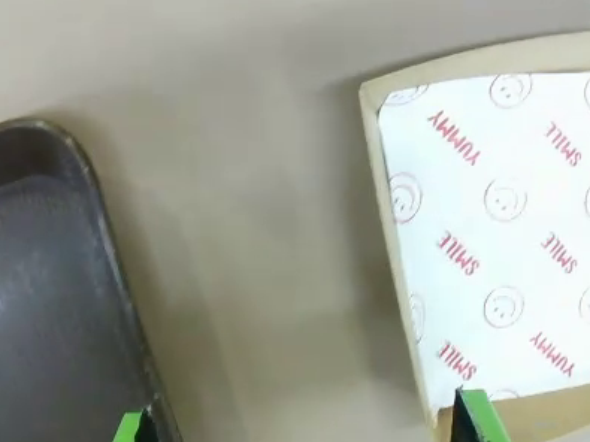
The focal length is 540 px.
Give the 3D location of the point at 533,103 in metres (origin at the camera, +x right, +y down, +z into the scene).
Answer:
(0.092, -0.046, 0.192)

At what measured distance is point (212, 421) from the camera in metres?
0.22

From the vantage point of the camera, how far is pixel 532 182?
0.20 meters

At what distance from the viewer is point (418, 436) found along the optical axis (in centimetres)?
21.7

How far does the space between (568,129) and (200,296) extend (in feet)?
0.53

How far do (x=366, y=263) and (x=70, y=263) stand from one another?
11.7 cm

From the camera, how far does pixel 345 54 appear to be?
19.5 cm

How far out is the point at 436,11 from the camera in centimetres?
19.2

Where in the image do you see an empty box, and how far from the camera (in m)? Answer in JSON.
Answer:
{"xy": [550, 223], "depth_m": 0.200}

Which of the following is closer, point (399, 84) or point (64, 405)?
point (399, 84)

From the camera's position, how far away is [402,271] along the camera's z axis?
0.20m

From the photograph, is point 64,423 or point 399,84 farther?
point 64,423

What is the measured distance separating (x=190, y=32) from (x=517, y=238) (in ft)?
0.49

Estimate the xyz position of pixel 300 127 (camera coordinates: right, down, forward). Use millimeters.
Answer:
(2, -35, 199)

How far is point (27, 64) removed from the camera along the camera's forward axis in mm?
196

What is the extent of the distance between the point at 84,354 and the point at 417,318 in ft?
0.45

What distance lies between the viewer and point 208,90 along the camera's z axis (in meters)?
0.20
